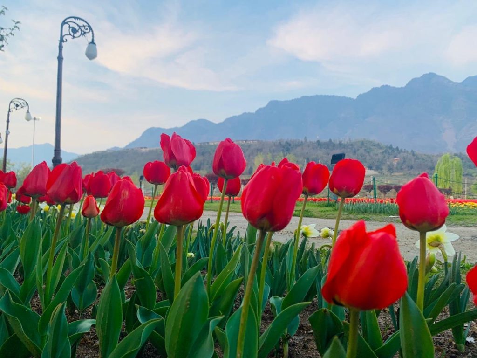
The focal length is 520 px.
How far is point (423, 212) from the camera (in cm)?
62.2
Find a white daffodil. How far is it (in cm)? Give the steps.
Position in the image: (439, 241)
Edges: (416, 242), (458, 237)
Span in pixels = √((458 − 416)² + (242 − 237)²) = 42 px
Physical span ≈ 7.6 cm
Distance = focal length × physical span / span in pixels = 520 × 7.6 / 42 = 94.1 cm
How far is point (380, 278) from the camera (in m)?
0.498
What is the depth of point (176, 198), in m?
0.651
